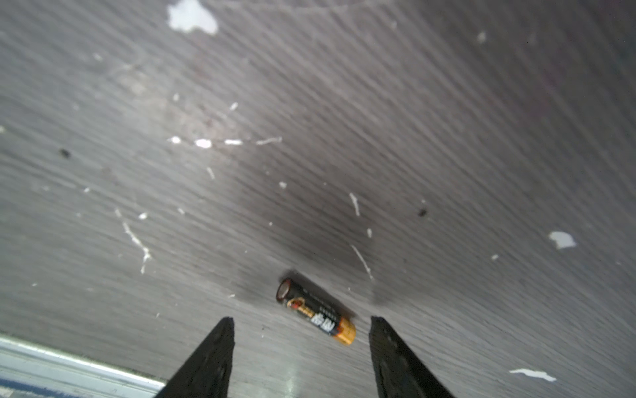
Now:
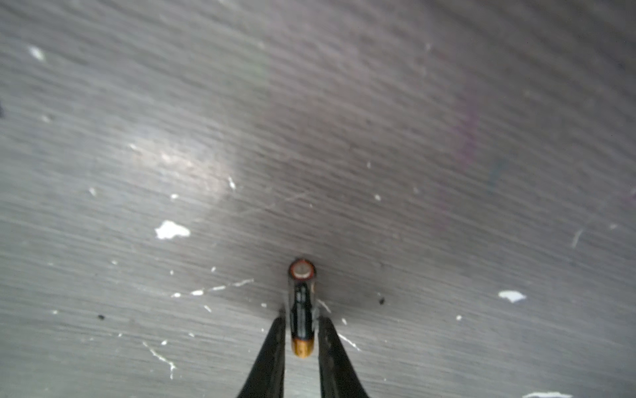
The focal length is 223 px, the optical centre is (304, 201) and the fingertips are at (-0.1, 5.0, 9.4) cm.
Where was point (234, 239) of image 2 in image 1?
[274, 59]
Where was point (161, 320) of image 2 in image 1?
[146, 177]
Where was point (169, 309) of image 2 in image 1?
[160, 162]
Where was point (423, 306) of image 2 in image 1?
[463, 232]
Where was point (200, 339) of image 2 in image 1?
[190, 220]
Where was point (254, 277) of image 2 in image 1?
[284, 135]
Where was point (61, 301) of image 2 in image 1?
[11, 112]
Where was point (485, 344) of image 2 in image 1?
[505, 299]
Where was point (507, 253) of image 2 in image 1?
[588, 176]
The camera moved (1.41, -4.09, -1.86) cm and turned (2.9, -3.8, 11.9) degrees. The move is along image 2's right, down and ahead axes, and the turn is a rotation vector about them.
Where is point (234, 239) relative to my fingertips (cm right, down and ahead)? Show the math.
Same point in image 1: (274, 59)
Lens distortion: small
Corrected for the turn = (274, 59) rotated by (-2.9, 3.8, -11.9) degrees = (263, 83)
Disparity in y = 83 - 239 = -156 px
Pixels from centre = 83 - 201 = -118 px
Depth = (focal length × move down - pixels from centre × move ahead) / disparity = (223 × (-4.09) - (-118) × (-1.86)) / (-156) = (-912.07 - 219.48) / (-156) = -1131.55 / (-156) = 7.3 cm
Right of the camera = (x - centre x) × depth / focal length = (234 - 304) × 7.3 / 223 = -2.3 cm
Down from the camera = (y - centre y) × depth / focal length = (239 - 201) × 7.3 / 223 = 1.2 cm
Offset = (right, down, depth) - fingertips = (-2.3, 1.2, 7.3) - (-0.1, 5.0, 9.4) = (-2.2, -3.8, -2.1) cm
Between the fingers? no
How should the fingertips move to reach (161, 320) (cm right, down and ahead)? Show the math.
Same point in image 1: (146, 177)
Lens distortion: small, but non-square pixels can throw off triangulation
Depth ≈ 9.6 cm
Right of the camera ≈ -6.1 cm
Down from the camera ≈ 4.8 cm
Offset = (right, down, depth) - fingertips = (-6.1, 4.8, 9.6) - (-0.1, 5.0, 9.4) = (-6.0, -0.2, 0.2) cm
Between the fingers? no
